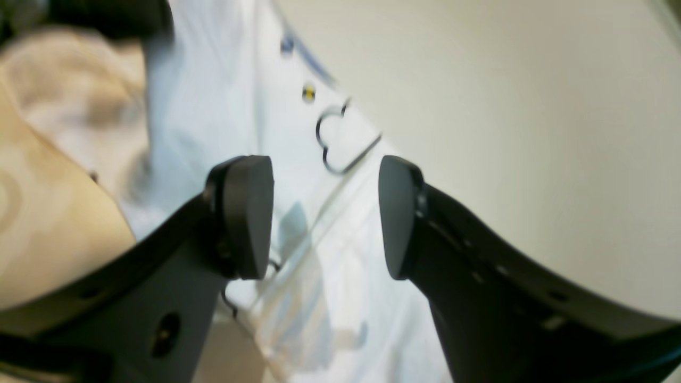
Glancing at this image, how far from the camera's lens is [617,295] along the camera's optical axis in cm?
24.6

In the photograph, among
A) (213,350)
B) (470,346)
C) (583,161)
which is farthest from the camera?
(583,161)

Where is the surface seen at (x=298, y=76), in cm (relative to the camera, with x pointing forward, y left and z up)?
(22.6, 3.3, 9.0)

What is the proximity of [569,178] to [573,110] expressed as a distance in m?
0.07

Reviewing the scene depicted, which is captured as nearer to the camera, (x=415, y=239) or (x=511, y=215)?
(x=415, y=239)

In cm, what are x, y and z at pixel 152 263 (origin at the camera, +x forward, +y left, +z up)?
(6.3, 4.1, -1.6)

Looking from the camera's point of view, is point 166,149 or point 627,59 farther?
point 627,59

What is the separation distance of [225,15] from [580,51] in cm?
32.6

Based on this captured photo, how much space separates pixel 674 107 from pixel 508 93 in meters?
0.20

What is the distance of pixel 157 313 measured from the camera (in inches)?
2.46

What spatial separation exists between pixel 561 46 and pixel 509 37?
0.06 meters

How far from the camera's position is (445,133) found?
0.24 m

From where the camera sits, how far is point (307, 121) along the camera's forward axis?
0.22 meters

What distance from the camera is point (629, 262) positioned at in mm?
253

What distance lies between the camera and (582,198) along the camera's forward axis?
254 mm

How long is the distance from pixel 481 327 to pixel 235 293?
0.562ft

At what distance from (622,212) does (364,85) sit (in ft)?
0.84

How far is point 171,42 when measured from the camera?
21.3 cm

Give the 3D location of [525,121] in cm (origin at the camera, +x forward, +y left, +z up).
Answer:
(25.6, -16.2, 6.2)

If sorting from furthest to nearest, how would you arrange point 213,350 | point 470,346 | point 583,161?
point 583,161
point 213,350
point 470,346

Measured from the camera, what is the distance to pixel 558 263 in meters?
0.24

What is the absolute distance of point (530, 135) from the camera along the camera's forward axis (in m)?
0.26

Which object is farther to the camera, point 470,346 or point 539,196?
point 539,196
